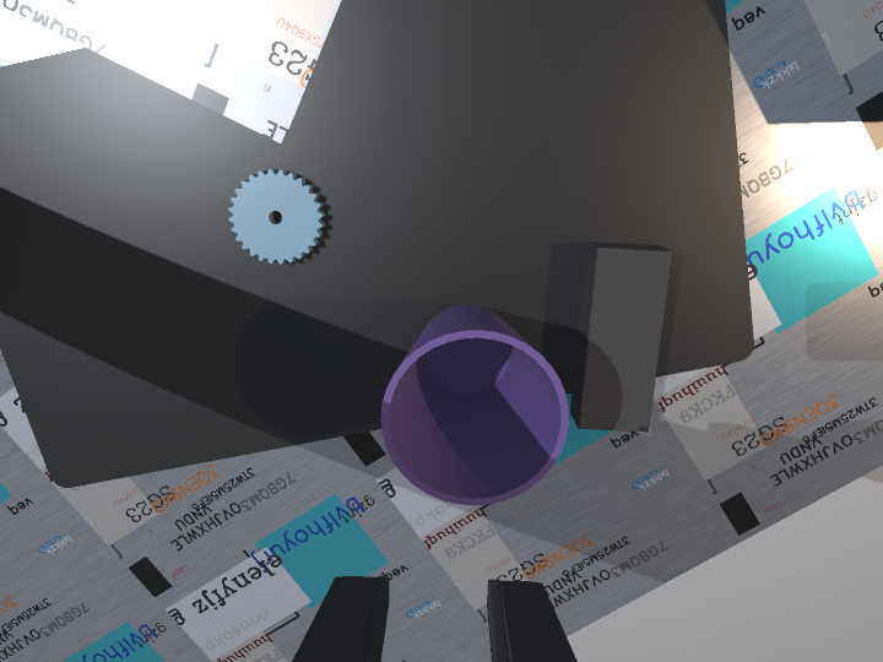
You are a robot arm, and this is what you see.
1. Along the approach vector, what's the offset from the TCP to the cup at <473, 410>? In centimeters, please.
About 20.5 centimeters, forward only.
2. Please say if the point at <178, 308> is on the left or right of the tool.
It's left for the point at <178, 308>.
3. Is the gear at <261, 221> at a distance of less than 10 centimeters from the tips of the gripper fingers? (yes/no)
No
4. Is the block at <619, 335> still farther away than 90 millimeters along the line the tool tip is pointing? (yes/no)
Yes
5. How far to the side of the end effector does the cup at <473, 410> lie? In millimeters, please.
My estimate is 14 millimeters to the right.
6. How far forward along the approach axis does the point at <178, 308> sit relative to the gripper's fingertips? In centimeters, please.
The point at <178, 308> is 22.5 centimeters ahead.
